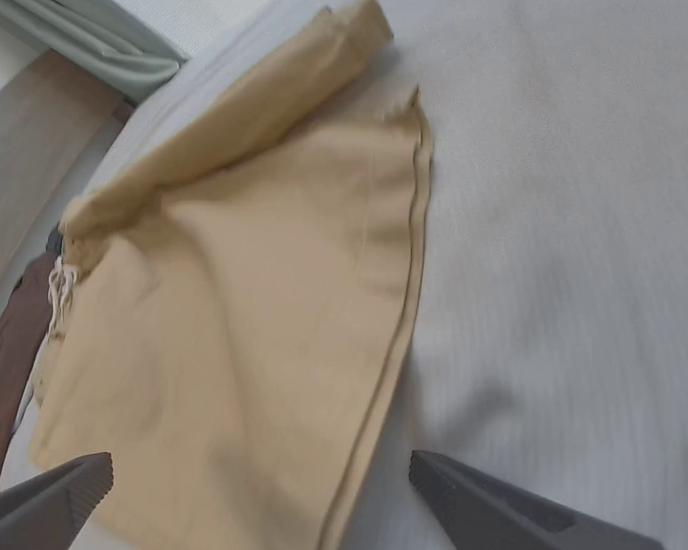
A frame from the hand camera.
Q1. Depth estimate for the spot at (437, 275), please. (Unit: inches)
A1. The distance from the camera to the spot at (437, 275) is 4.2 in.

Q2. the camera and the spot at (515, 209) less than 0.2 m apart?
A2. yes

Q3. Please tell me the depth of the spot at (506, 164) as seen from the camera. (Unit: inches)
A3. The distance from the camera to the spot at (506, 164) is 4.4 in.

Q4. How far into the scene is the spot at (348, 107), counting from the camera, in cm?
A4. The camera sees the spot at (348, 107) at a depth of 18.1 cm.

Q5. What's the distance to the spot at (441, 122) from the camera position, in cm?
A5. The spot at (441, 122) sits 13.9 cm from the camera.

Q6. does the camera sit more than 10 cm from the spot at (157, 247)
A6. yes

